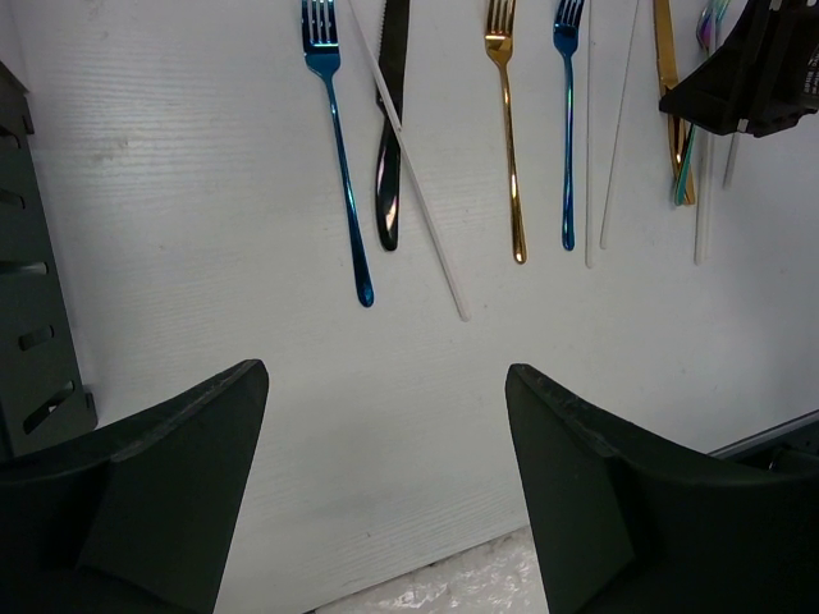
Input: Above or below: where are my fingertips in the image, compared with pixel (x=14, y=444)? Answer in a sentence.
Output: The fingertips appear above pixel (x=14, y=444) in the image.
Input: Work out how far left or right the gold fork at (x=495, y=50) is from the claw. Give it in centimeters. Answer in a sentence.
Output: In the left-right direction, the gold fork at (x=495, y=50) is displaced from the claw by 7.2 centimeters right.
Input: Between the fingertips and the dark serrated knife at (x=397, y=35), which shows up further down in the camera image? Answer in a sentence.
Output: The fingertips are further down in the camera image.
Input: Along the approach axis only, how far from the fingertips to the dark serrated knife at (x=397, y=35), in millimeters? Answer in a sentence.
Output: The fingertips would come level with the dark serrated knife at (x=397, y=35) after a forward move of 283 millimeters.
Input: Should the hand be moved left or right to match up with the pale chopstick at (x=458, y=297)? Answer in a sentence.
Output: Compared with the jaws, the pale chopstick at (x=458, y=297) is off to the right.
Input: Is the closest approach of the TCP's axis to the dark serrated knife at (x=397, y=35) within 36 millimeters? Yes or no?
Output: Yes
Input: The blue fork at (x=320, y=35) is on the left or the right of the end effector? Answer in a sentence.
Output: The side of the gripper that the blue fork at (x=320, y=35) is on is the left.
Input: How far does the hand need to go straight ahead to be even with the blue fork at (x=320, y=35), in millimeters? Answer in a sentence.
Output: The approach depth from the fingertips to the blue fork at (x=320, y=35) is about 261 millimeters.
